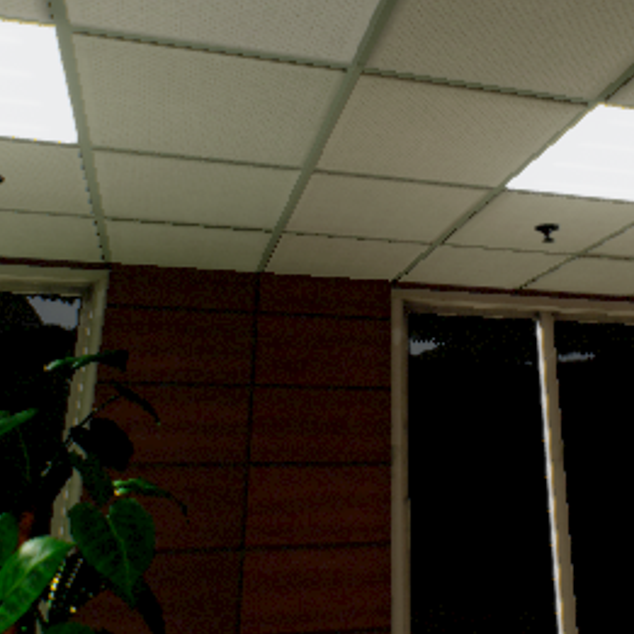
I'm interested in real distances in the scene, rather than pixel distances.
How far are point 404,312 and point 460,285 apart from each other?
0.48 meters

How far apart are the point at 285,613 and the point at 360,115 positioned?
342 cm

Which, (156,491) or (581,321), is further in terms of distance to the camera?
(581,321)

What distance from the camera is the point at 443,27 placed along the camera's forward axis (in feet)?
8.08

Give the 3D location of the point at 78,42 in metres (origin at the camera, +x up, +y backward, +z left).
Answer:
(0.96, -2.68, 0.81)

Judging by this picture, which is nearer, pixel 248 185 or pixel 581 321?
pixel 248 185

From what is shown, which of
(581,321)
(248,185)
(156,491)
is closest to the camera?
(248,185)

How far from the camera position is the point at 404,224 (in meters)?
4.51

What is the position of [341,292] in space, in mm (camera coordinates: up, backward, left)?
(210, -5745, -202)

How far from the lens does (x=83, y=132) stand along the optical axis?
3440 millimetres

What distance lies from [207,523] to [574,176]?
3186mm

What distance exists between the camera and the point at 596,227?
446cm

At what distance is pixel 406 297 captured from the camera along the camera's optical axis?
5.80 metres

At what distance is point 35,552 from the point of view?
3.70 m

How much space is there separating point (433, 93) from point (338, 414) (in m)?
3.07

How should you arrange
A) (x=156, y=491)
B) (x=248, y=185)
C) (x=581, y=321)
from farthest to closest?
(x=581, y=321) > (x=156, y=491) > (x=248, y=185)

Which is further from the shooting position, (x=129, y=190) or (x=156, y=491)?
(x=156, y=491)

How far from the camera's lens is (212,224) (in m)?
4.60

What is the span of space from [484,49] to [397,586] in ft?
12.7

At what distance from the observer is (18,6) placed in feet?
8.14

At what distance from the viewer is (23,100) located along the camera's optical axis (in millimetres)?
3137

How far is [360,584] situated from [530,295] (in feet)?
7.90

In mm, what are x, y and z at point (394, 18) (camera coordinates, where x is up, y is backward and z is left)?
(986, -2423, -256)
